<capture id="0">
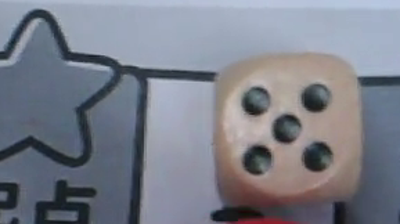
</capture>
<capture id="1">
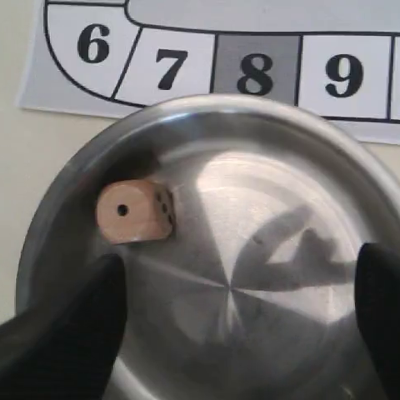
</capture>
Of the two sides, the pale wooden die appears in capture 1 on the left.
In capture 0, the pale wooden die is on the right.
